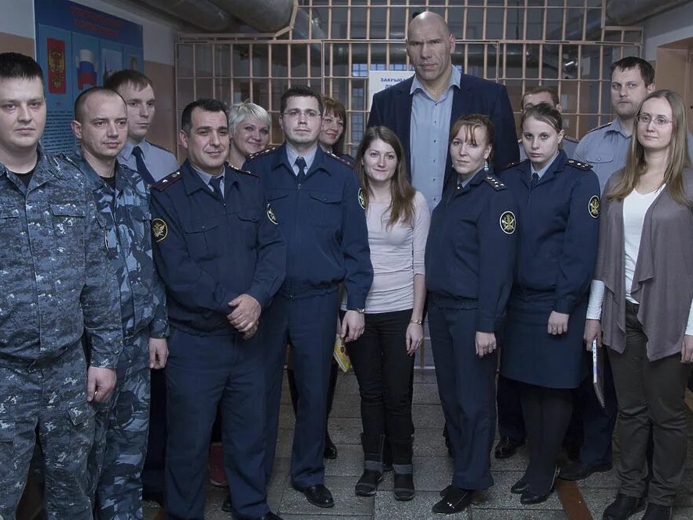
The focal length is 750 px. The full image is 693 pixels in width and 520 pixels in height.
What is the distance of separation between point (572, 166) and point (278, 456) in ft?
6.15

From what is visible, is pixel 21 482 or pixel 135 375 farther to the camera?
pixel 135 375

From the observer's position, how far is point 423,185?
3.47 meters

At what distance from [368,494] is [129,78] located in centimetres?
205

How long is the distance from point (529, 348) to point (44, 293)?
6.06 feet

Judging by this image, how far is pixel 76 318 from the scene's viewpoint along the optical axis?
2.17 m

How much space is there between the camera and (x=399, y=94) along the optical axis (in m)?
3.52

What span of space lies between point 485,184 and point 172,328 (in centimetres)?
129

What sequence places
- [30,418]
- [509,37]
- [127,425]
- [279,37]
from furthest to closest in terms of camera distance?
[509,37], [279,37], [127,425], [30,418]

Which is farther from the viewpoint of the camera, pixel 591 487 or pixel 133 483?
pixel 591 487

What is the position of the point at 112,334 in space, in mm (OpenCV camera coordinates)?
(-727, 232, 2328)

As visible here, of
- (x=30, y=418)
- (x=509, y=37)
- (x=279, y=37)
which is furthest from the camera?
(x=509, y=37)

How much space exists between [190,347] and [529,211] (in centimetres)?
140

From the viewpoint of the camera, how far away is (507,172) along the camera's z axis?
10.3ft

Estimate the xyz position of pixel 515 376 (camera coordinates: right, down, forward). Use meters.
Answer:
(0.68, 0.47, 3.05)

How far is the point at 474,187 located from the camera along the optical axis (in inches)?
115

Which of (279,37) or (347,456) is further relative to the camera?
(279,37)

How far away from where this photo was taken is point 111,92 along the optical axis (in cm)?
254

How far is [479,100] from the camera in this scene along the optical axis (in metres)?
3.44

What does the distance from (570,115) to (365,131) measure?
3.20m

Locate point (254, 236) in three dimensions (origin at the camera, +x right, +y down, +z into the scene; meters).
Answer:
(-0.34, -0.09, 2.79)

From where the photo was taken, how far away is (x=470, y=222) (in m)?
2.89

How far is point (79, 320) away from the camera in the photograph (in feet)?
7.19
